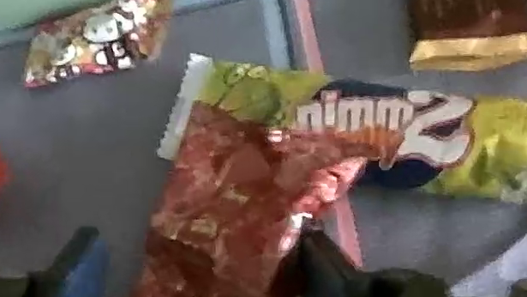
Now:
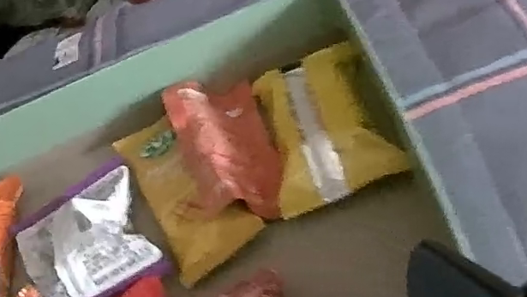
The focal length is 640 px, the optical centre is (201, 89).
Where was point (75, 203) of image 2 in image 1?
out of view
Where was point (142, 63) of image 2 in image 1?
out of view
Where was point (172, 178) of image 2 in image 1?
out of view
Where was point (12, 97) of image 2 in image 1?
out of view
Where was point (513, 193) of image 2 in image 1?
out of view
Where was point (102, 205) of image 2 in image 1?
out of view
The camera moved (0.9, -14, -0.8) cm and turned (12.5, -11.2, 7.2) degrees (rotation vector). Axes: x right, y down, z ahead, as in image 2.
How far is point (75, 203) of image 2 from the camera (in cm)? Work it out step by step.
Same point in image 1: out of view, so can't triangulate
Depth ≈ 36.9 cm
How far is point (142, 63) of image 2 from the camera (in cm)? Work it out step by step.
Same point in image 1: out of view, so can't triangulate
Depth ≈ 41.7 cm
